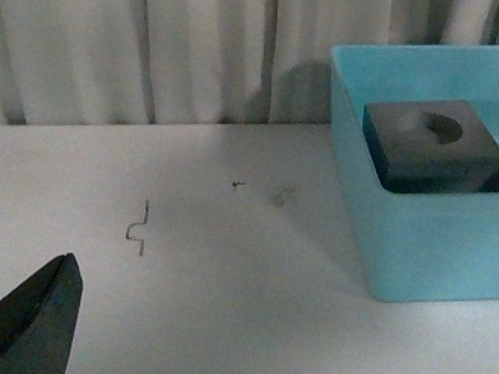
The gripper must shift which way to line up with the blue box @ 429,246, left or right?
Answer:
Right.
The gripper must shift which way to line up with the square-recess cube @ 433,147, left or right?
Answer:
Right.
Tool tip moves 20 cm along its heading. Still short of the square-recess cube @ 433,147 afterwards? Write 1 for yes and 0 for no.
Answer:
1
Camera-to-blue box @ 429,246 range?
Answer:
40.2 cm.
